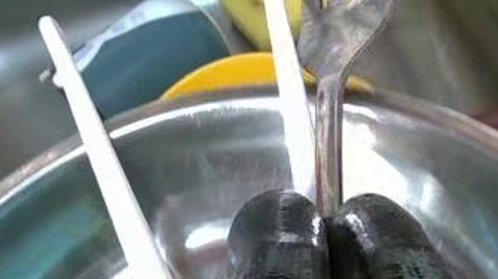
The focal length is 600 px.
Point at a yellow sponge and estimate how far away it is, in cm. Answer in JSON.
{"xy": [241, 0], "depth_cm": 42.8}
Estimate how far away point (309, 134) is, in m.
0.132
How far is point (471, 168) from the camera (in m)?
0.122
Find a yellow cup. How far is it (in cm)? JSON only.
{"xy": [244, 69], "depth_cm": 34.4}
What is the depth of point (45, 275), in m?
0.151
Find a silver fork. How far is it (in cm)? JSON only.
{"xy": [341, 24], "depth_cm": 14.6}
